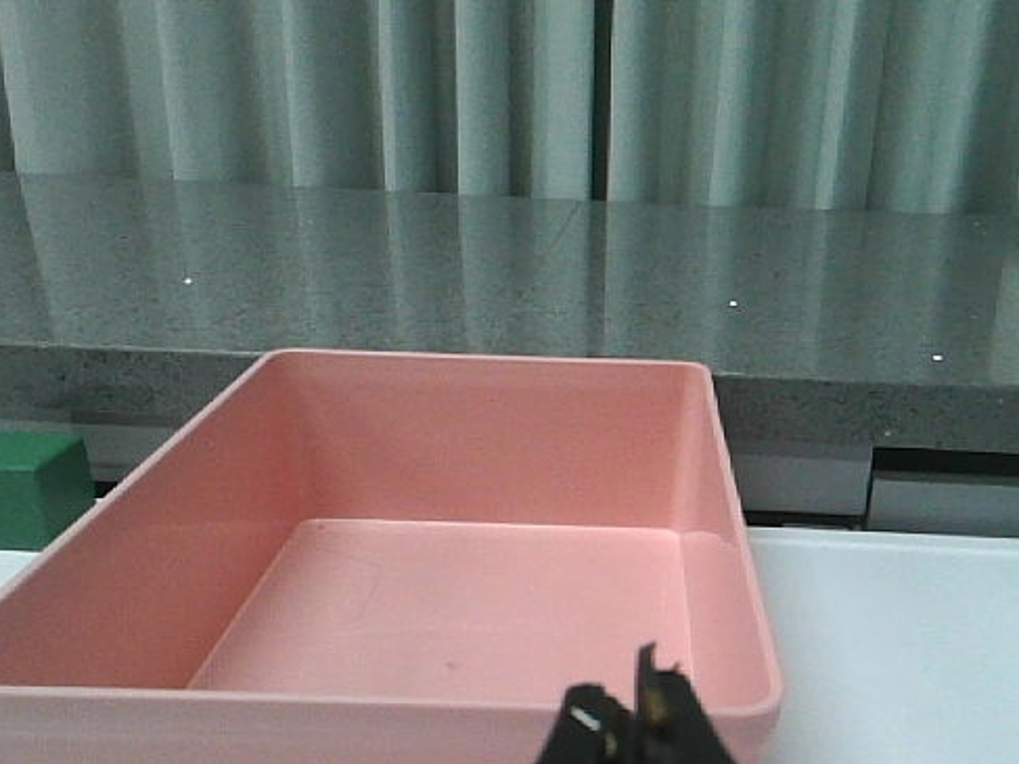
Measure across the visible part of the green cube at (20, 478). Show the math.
Physical size ≈ 6.5 cm
Opposite edges: (20, 432), (20, 549)
Size in the image = 549 - 432 = 117 px
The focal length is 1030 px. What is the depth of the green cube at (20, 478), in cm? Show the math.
Distance = focal length × physical size / size in the image = 1030 × 6.5 / 117 = 57.2 cm
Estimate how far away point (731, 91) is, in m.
1.097
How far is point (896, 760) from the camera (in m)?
0.418
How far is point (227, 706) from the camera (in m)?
0.276
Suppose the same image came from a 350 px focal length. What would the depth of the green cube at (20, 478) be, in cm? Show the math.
Distance = focal length × physical size / size in the image = 350 × 6.5 / 117 = 19.4 cm
